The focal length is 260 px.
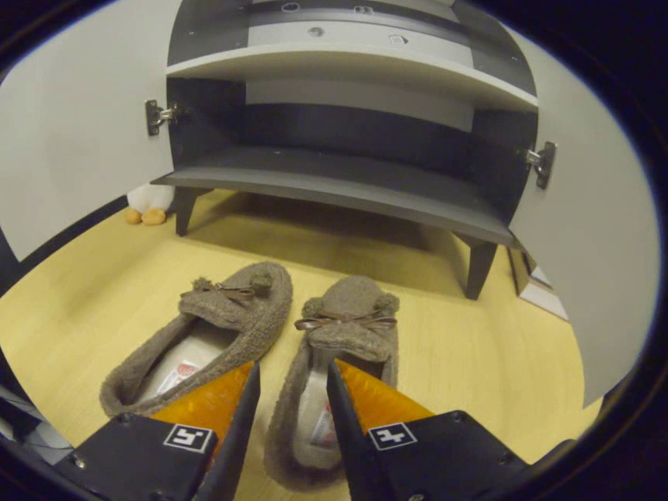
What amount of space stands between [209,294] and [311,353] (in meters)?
0.085

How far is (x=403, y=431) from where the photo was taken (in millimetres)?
63

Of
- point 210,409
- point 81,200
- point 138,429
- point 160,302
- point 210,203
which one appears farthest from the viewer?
point 210,203

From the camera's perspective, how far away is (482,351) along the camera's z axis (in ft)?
0.705

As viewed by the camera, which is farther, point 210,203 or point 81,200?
point 210,203

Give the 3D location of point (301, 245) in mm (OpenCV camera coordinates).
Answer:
(-42, -8, 328)

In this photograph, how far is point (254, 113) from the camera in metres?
0.396

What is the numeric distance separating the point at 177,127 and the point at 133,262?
215 mm

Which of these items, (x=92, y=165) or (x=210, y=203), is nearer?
(x=92, y=165)

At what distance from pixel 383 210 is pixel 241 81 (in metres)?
0.390

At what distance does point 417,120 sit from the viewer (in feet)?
1.192

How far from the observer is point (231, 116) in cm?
35.3

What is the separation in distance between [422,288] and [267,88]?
18.03 inches

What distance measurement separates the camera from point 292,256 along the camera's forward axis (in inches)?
12.02

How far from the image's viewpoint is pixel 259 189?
235 mm

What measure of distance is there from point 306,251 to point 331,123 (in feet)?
0.905

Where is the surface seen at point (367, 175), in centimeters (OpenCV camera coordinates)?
(4.3, -10.4, 29.2)

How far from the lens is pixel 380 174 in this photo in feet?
1.000

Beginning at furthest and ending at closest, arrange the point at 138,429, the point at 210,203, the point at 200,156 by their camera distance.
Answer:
the point at 210,203 > the point at 200,156 > the point at 138,429

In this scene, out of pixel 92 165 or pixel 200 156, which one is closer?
pixel 92 165

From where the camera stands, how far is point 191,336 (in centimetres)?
15.8

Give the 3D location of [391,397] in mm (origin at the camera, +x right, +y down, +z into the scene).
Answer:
(31, 76, 96)

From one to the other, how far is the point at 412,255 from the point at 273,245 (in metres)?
0.194
